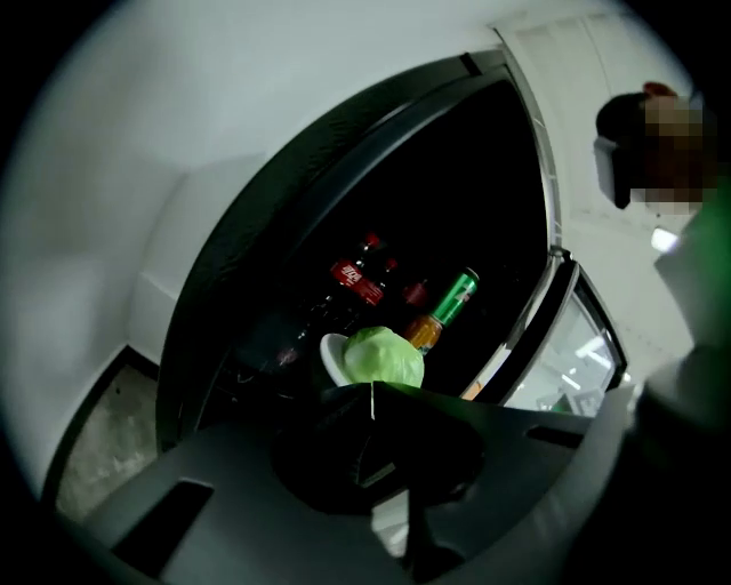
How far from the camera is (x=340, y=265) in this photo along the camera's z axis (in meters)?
0.256

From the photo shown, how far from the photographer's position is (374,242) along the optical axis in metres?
0.277

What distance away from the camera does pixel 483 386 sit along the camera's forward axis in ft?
0.762

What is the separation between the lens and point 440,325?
279 millimetres

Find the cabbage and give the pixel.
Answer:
(383, 357)

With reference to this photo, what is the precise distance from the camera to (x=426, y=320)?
28.1 centimetres

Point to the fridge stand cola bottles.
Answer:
(356, 281)
